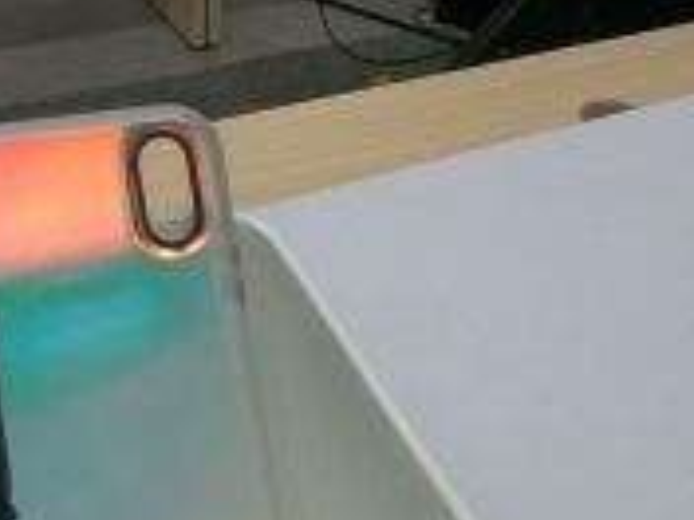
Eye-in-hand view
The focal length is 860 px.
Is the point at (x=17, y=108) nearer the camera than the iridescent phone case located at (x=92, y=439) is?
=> no
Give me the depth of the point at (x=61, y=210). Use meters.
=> 0.202
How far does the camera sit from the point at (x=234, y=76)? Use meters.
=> 1.722
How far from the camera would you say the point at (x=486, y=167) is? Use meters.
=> 0.427
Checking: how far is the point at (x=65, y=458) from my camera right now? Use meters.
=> 0.212
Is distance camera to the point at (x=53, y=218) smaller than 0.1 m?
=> no
